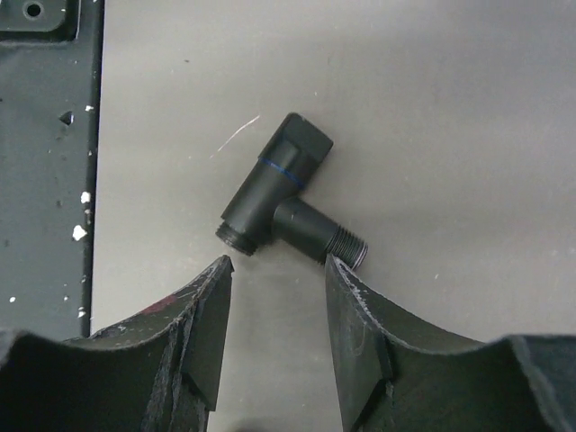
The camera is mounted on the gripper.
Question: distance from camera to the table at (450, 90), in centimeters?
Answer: 17.8 cm

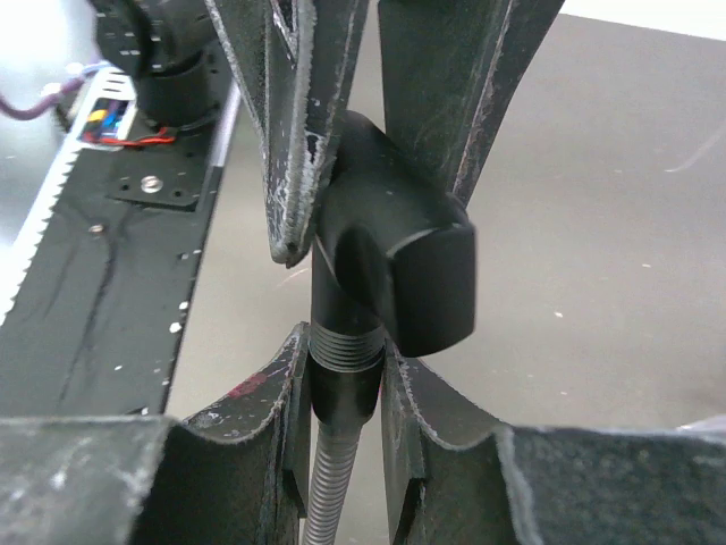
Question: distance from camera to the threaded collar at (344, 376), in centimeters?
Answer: 11.7 cm

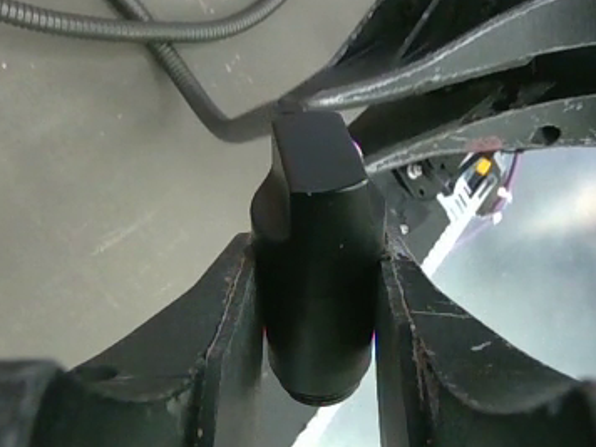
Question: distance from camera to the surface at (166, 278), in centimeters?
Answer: 42.4 cm

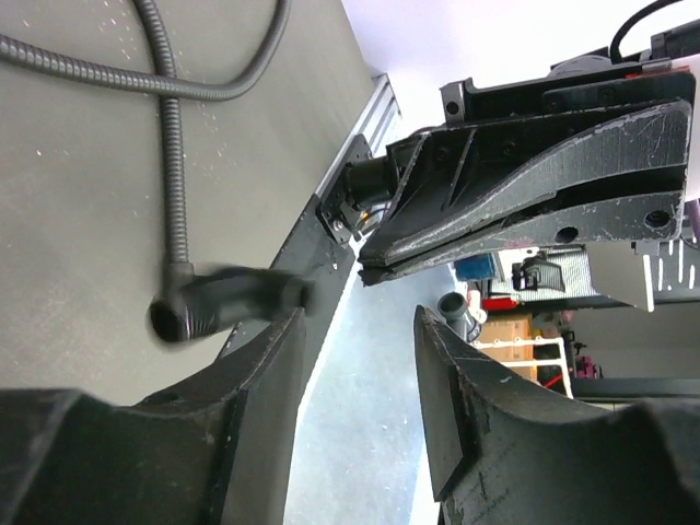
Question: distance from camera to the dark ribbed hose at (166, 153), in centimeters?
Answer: 32.7 cm

